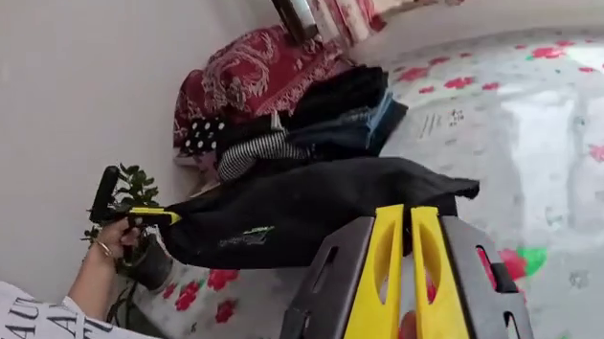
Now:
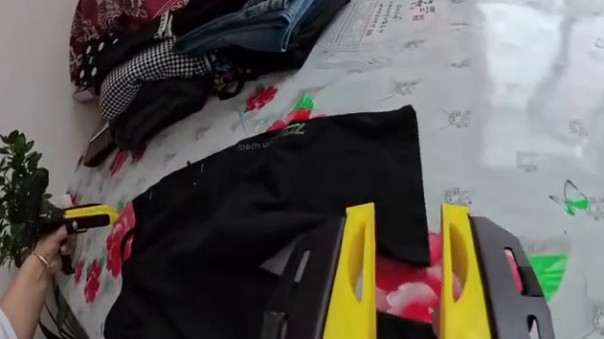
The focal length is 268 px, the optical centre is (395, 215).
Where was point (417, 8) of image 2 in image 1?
[452, 117]
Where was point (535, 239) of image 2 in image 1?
[528, 242]
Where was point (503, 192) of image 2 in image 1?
[507, 219]
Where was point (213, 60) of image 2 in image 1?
[313, 151]
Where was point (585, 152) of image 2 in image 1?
[561, 191]
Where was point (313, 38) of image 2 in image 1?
[383, 140]
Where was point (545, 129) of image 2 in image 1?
[534, 183]
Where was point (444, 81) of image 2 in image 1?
[470, 163]
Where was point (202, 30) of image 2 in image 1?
[308, 129]
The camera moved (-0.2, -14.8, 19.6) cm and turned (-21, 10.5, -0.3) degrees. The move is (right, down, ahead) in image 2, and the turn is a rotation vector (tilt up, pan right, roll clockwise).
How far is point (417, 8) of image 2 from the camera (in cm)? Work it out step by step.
Match in image 1: (452, 117)
Lens distortion: too large to triangulate
Depth ≈ 50.0 cm
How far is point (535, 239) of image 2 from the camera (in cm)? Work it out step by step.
Match in image 1: (528, 242)
Lens distortion: too large to triangulate
Depth ≈ 27.3 cm
